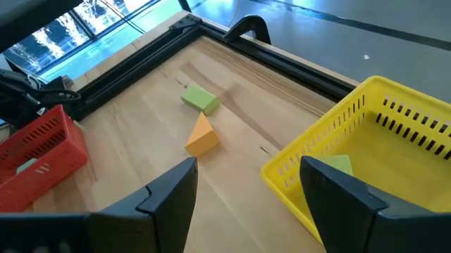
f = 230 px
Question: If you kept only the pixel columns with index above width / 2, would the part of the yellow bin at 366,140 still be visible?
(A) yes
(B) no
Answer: A

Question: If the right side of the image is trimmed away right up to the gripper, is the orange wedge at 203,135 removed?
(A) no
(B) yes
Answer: A

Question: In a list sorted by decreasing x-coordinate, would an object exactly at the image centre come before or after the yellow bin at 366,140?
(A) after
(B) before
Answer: A

